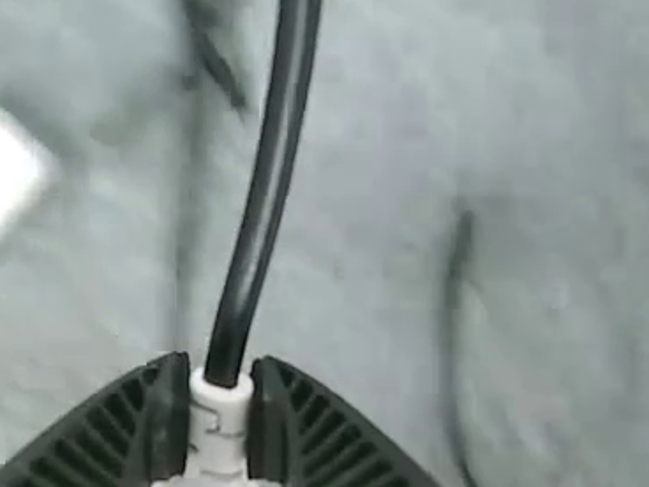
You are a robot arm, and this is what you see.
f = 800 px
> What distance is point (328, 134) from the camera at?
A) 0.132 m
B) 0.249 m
B) 0.249 m
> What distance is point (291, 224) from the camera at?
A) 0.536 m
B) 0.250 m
B) 0.250 m
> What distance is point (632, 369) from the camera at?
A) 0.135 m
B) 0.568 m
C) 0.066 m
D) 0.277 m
D) 0.277 m
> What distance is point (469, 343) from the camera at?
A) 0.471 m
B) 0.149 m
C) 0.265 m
C) 0.265 m
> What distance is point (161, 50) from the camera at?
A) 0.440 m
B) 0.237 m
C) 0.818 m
B) 0.237 m
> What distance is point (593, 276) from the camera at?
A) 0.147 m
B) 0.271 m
B) 0.271 m
